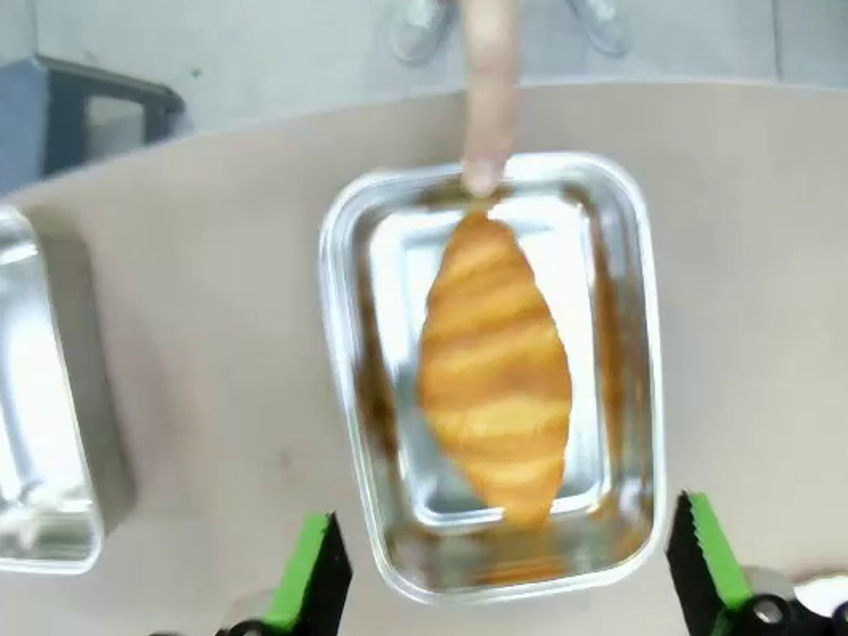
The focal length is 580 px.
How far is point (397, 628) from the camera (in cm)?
30.7
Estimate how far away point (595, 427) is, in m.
0.28
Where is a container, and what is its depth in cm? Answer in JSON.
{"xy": [574, 209], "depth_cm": 26.2}
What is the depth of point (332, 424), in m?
0.28
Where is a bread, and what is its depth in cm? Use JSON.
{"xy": [496, 381], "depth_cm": 23.6}
